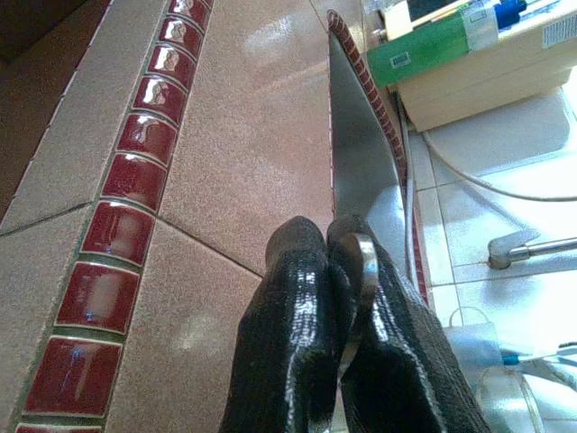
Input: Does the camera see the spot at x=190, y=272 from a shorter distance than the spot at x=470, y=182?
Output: yes
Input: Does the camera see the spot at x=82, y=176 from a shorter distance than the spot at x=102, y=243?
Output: no
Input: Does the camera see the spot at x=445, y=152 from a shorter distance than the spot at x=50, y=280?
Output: no
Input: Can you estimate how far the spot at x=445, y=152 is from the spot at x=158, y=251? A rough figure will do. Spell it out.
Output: sixty-nine centimetres
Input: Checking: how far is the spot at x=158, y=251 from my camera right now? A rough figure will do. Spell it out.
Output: twelve centimetres
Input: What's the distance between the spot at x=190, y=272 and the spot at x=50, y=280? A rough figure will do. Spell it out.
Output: four centimetres
